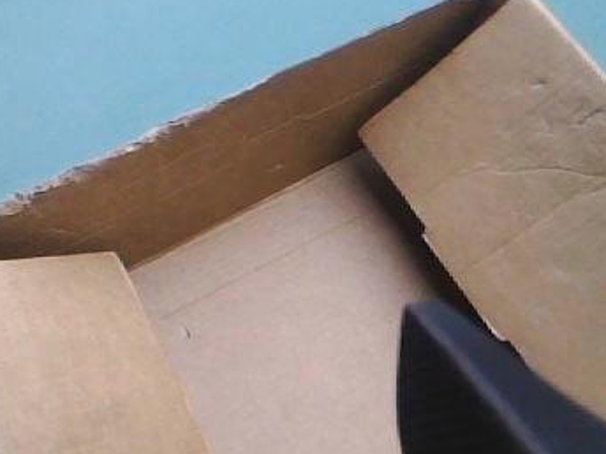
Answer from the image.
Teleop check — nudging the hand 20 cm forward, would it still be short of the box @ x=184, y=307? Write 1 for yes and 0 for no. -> 1
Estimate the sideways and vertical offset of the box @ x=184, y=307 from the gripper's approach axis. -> right: 0.3 cm and down: 15.1 cm
